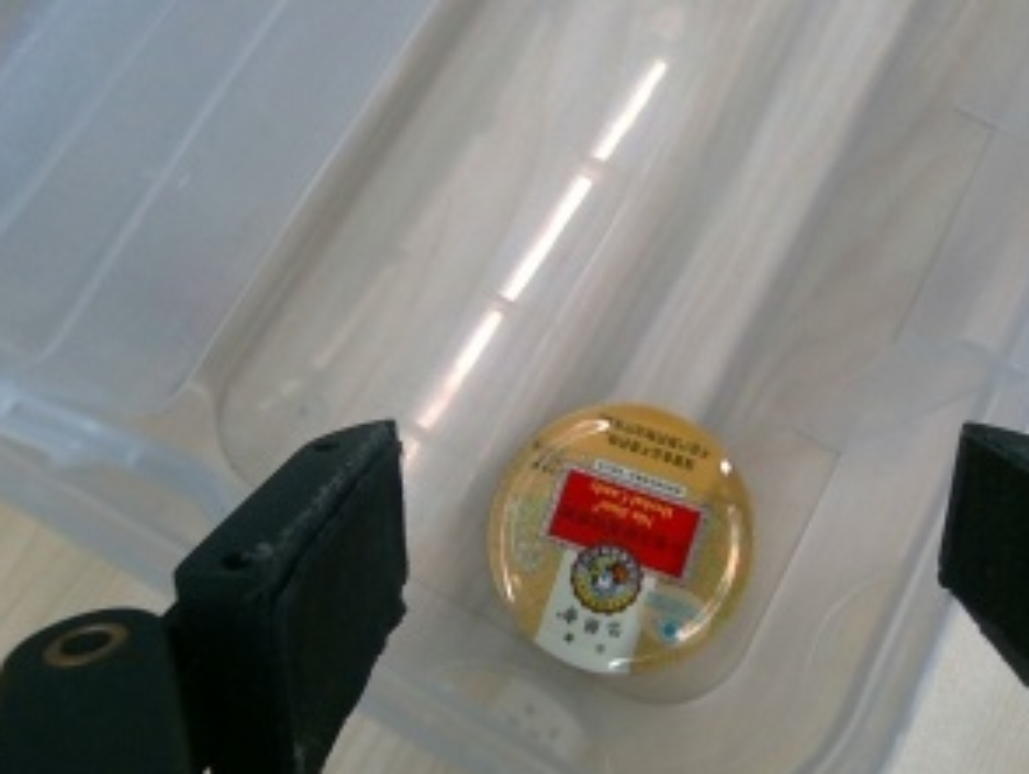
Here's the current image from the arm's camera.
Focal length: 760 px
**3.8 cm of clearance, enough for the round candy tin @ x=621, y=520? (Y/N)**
N.

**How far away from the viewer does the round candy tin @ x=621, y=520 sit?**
19.8 cm.

